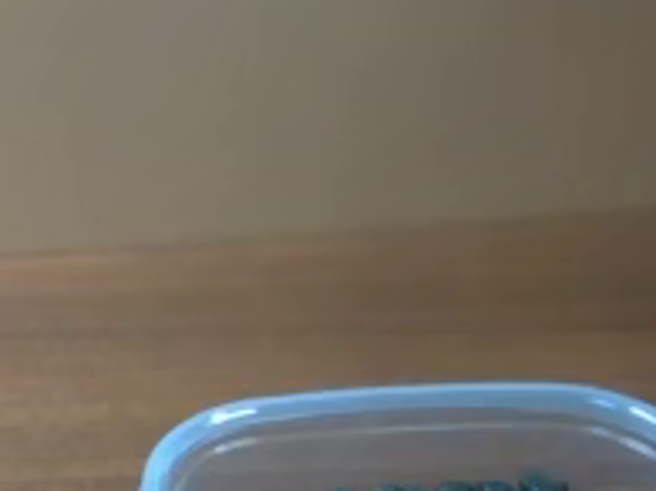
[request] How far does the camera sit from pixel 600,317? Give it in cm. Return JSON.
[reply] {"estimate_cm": 55.3}
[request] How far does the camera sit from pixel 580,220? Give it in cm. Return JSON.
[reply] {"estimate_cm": 65.8}
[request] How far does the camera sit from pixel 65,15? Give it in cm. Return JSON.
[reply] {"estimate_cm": 56.3}
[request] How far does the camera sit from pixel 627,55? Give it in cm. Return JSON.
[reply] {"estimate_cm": 62.9}
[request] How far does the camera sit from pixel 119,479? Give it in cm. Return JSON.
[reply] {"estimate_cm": 42.5}
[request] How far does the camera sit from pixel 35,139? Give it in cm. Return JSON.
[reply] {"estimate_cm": 58.7}
